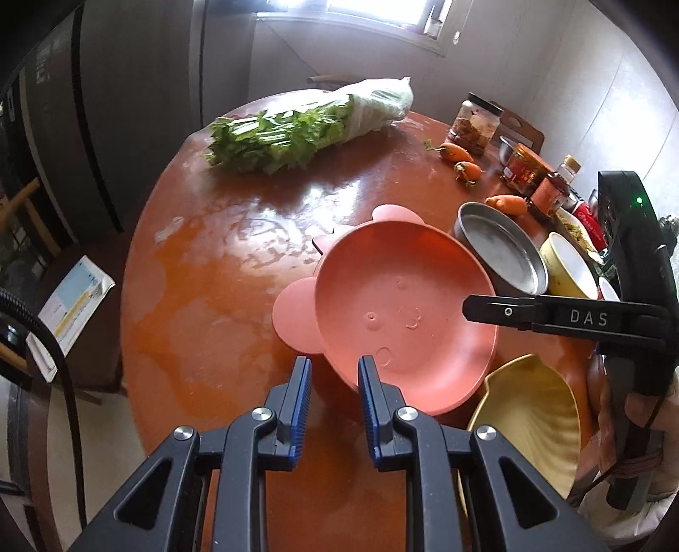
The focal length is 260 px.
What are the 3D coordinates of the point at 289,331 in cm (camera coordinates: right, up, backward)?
(-2.5, -1.8, -13.5)

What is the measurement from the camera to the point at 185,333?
0.476 feet

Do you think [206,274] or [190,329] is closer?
[190,329]

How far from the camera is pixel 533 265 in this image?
262 millimetres

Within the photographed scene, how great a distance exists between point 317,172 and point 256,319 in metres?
0.190

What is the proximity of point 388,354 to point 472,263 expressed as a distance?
0.096 meters

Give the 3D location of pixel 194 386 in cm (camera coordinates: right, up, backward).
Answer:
(-8.3, -5.2, -13.0)

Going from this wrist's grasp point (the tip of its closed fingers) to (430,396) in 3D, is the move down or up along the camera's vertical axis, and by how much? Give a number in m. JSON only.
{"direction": "down", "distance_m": 0.022}

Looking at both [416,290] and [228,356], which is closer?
[228,356]

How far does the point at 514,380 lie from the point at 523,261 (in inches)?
7.25

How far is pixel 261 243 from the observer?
0.645 ft

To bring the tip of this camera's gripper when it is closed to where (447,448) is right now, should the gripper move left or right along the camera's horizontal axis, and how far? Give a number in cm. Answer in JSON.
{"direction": "right", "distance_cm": 3.5}

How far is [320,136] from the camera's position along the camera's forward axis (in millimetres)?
248

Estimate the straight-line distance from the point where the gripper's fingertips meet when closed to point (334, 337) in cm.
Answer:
1.6

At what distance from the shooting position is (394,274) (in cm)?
17.9

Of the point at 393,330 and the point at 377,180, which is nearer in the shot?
the point at 393,330

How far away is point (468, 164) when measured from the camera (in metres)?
0.334

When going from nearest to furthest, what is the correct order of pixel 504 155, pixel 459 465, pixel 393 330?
pixel 459 465 → pixel 393 330 → pixel 504 155

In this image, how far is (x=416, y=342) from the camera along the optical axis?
0.160 metres

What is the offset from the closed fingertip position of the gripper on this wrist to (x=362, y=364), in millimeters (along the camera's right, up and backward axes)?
(12, 5, 17)

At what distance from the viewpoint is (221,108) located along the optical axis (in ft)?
2.369

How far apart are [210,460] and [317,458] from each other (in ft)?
0.257

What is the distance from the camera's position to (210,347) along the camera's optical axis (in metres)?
0.145

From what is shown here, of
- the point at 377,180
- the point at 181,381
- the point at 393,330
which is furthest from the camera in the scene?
the point at 377,180

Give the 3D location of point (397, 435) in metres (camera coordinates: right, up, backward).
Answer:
(0.019, -0.044, -0.073)

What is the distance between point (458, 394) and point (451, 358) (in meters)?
0.027

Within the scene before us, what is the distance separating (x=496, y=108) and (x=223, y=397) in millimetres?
678
